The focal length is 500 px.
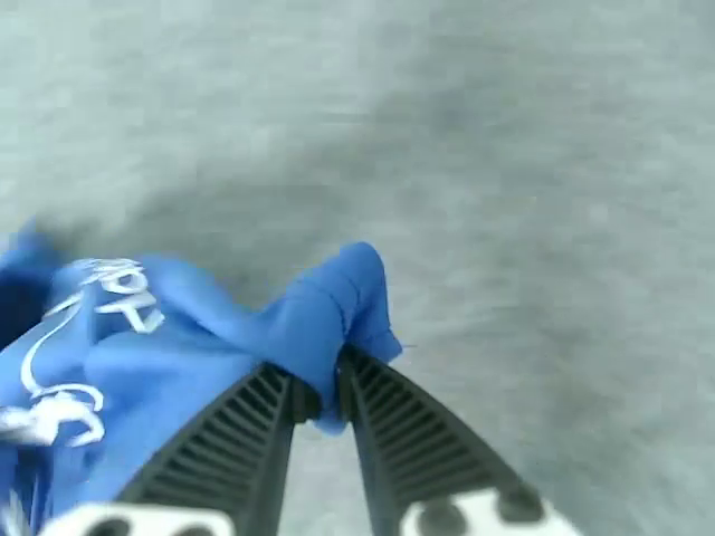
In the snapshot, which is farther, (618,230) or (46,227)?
(46,227)

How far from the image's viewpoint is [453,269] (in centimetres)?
26.9

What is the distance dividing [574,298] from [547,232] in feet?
0.120

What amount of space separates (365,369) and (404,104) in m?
0.190

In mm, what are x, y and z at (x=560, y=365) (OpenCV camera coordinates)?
(107, 50, 263)

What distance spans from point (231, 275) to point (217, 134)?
0.262ft

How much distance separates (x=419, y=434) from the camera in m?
0.096

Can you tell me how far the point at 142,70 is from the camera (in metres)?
0.291

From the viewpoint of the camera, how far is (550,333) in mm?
264

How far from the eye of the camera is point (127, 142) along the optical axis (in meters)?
0.292

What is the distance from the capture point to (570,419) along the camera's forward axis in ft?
0.862

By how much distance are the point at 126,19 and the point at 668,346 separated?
34.6 cm

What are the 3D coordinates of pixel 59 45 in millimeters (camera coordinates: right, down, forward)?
(-174, -132, 298)

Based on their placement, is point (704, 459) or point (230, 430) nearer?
point (230, 430)

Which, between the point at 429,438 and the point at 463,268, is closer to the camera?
the point at 429,438

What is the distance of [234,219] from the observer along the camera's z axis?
0.284m

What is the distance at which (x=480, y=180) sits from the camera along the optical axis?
267mm

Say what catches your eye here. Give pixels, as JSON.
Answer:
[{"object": "blue shirt", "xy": [169, 357]}]
